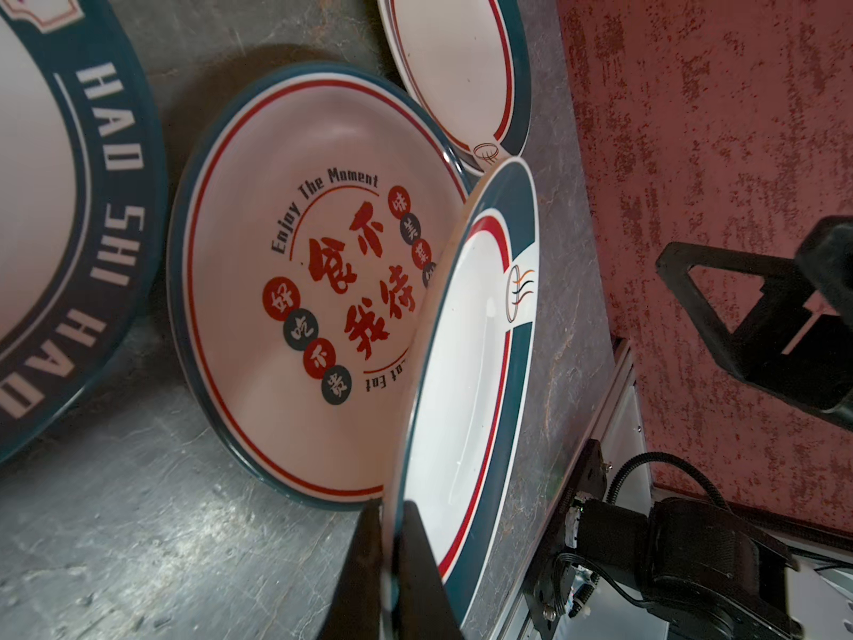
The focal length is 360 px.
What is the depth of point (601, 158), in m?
0.508
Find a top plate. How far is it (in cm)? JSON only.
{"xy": [458, 45], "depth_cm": 26.4}
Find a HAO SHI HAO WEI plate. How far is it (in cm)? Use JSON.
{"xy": [323, 194], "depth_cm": 17.8}
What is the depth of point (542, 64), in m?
0.378
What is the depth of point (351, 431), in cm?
18.6
